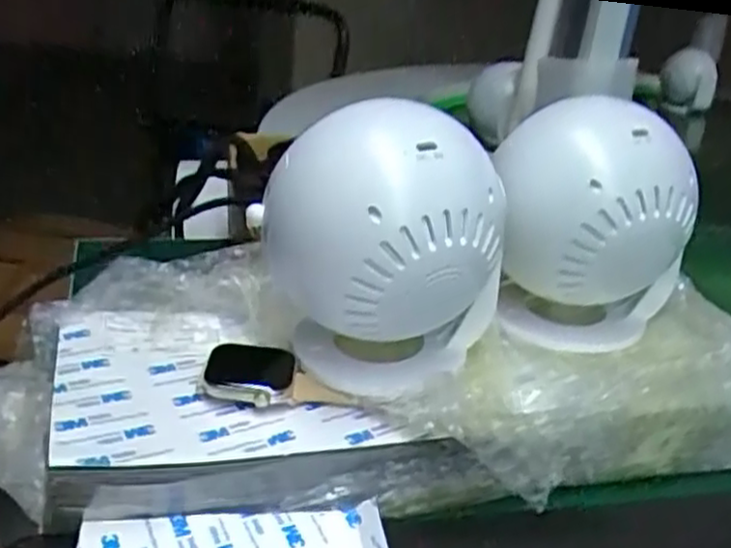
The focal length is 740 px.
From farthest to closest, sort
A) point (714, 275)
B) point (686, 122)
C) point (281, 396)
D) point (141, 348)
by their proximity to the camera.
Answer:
point (686, 122)
point (714, 275)
point (141, 348)
point (281, 396)

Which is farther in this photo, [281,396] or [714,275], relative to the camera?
[714,275]

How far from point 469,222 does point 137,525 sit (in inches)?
7.21

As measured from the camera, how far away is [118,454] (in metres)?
0.291

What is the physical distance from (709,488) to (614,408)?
0.267 feet

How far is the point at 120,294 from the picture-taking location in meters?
0.392

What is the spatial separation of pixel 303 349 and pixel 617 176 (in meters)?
0.170

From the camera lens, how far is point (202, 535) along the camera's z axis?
29.3 cm

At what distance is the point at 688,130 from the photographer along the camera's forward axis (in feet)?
5.296

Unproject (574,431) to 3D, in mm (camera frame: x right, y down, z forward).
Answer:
(92, 70, 331)

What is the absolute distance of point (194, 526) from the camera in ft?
0.980

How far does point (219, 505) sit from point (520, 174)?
0.689 feet

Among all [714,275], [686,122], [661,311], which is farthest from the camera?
[686,122]

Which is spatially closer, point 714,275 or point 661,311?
point 661,311

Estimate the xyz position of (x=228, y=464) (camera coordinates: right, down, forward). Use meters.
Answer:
(-0.056, 0.078, 0.301)

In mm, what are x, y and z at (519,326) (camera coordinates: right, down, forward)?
(82, 28, 398)

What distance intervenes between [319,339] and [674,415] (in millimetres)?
175

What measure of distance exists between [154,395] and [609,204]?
0.227 m

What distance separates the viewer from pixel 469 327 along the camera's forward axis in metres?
0.369

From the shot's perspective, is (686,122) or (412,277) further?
(686,122)

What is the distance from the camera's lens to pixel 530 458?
0.312 metres

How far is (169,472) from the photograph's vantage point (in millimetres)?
292

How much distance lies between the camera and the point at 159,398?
1.087 ft
